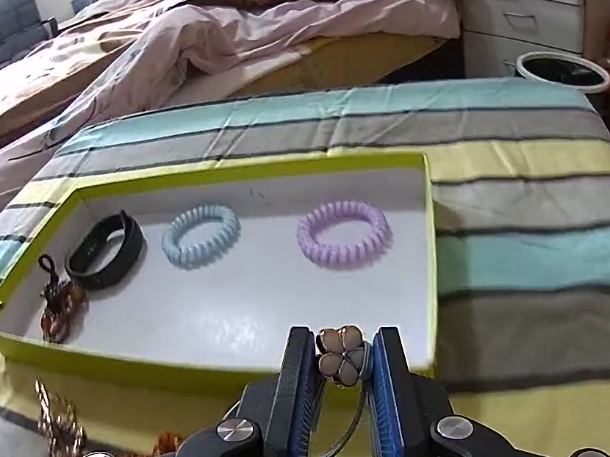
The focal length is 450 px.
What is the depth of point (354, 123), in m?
0.378
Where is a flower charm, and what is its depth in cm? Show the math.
Position in the image: (344, 350)
Edges: (340, 327), (346, 387)
Span in the image = √((346 - 340)² + (387 - 327)²) = 60 px
Real span ≈ 1.6 cm
Distance from the camera = focal length · real span / span in the image = 450 · 1.6 / 60 = 12.0 cm
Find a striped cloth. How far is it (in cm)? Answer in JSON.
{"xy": [569, 337], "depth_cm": 19.0}
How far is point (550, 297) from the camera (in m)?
0.210
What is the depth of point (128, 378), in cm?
20.3
